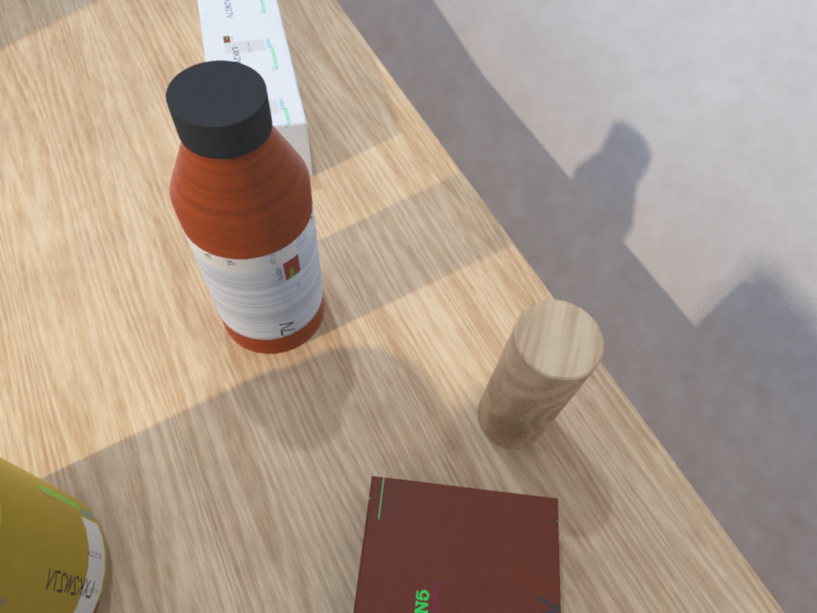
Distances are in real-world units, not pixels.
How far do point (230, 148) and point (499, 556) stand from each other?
0.167 metres

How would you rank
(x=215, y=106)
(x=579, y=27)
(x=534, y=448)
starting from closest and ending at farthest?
(x=215, y=106), (x=534, y=448), (x=579, y=27)

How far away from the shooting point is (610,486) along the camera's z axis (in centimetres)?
25.7

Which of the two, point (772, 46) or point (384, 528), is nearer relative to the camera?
point (384, 528)

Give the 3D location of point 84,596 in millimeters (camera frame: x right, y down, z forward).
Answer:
(-113, 101, 205)

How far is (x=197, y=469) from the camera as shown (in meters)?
0.250

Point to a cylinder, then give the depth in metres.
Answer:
[538,372], 0.197 metres

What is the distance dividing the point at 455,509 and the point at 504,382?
0.167 ft

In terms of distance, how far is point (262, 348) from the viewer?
0.274 metres

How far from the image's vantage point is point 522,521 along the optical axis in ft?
0.722

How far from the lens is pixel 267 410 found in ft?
0.869

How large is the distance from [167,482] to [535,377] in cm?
15.9

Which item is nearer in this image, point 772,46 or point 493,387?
point 493,387

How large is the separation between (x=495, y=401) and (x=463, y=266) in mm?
96

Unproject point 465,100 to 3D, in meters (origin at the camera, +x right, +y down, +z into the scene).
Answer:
(0.053, -0.191, 0.546)

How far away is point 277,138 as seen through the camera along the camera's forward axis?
0.198m

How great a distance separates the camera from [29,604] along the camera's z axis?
174mm

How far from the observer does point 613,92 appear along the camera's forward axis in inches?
14.73
